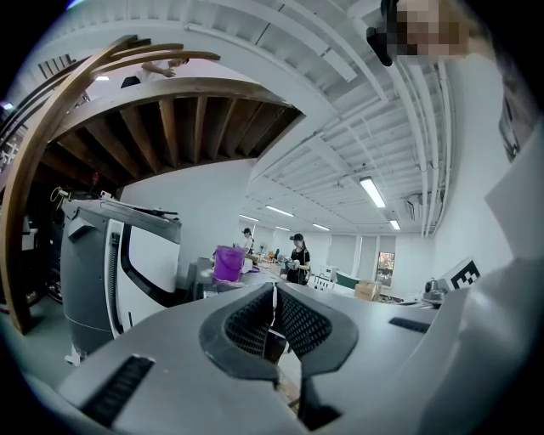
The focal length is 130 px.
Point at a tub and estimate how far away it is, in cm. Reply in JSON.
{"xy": [228, 262], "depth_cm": 60.5}
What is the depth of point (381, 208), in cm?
292.5
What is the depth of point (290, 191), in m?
3.49
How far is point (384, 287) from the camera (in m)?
3.40
